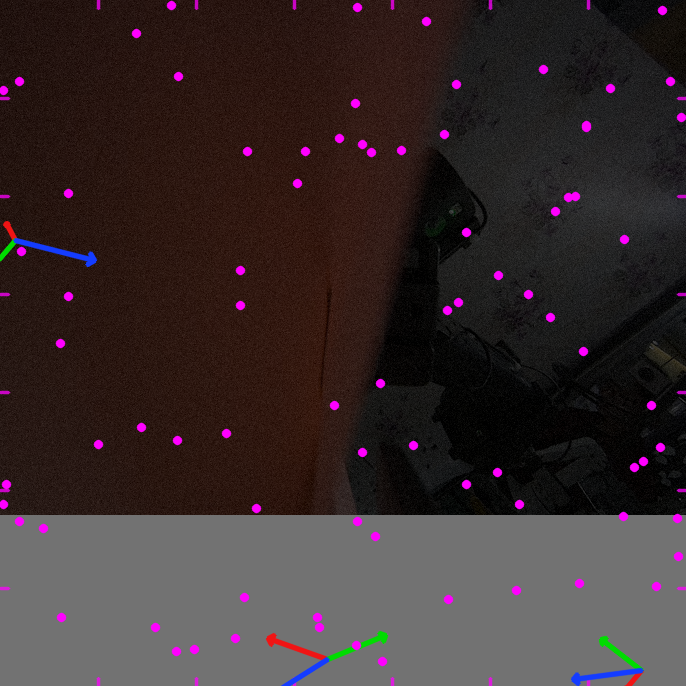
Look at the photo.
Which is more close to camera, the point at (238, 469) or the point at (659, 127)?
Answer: the point at (238, 469)
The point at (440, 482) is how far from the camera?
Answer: ~499 millimetres
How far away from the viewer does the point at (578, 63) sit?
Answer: ~659 millimetres
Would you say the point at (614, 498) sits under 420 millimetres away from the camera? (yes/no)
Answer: no
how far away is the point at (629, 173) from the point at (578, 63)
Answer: ~207 millimetres
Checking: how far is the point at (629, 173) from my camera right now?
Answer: ~677 millimetres
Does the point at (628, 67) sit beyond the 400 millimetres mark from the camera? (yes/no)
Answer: yes
